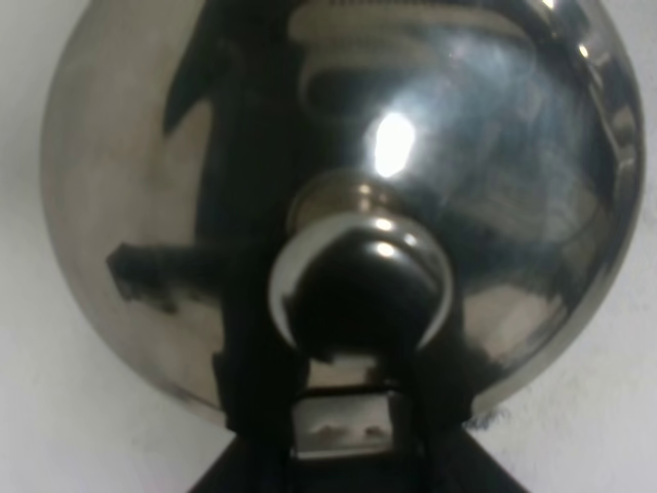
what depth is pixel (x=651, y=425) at Approximately 164 millimetres.
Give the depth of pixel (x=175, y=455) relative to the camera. Maybe 195 millimetres.
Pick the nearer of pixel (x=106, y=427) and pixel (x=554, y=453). Closer: pixel (x=554, y=453)
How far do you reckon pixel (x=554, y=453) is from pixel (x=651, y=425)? Roughly 26 millimetres.
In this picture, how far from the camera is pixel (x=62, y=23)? Looks like 186 millimetres.
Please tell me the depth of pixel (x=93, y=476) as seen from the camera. 203 millimetres from the camera.
